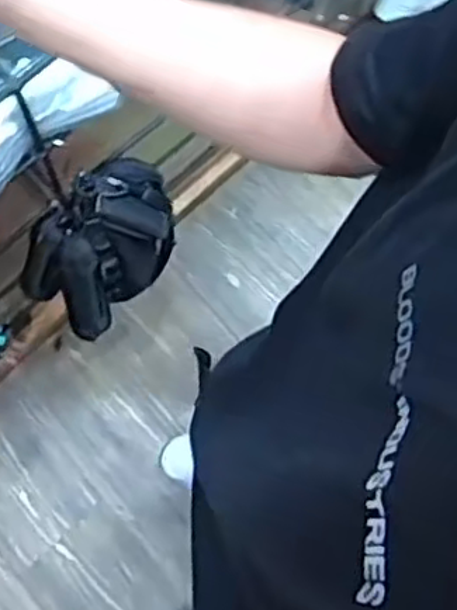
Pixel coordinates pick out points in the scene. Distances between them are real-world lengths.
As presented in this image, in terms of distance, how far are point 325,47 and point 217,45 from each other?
2.94 inches

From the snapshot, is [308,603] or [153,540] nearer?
[308,603]

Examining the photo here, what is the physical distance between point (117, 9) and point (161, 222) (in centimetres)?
65.1

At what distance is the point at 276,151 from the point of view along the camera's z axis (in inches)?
19.93

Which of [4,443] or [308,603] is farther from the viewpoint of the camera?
[4,443]

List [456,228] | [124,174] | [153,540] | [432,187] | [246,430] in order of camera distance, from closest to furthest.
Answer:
[456,228] < [432,187] < [246,430] < [124,174] < [153,540]

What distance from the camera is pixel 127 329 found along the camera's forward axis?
1.61 meters

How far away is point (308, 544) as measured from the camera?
12.75 inches

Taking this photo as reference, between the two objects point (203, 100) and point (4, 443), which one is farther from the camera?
point (4, 443)

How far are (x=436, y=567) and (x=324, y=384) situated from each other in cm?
12.5

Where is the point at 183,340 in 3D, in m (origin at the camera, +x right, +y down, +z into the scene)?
(-0.086, 0.060, 1.601)

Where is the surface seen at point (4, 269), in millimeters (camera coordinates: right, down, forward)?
(-384, -65, 1424)

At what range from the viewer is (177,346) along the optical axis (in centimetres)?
160.1

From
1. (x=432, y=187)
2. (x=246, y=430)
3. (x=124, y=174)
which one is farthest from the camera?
(x=124, y=174)

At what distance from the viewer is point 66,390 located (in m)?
1.59

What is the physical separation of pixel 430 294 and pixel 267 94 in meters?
0.21

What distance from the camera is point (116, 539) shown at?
1.55 meters

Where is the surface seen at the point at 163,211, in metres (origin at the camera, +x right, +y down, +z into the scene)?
(-0.084, -0.123, 1.070)

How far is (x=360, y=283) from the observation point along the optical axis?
0.38 meters

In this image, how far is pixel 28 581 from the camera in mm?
1544

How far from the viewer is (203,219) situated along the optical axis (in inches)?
65.31

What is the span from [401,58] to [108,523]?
1272 mm

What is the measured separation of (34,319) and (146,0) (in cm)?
115.4
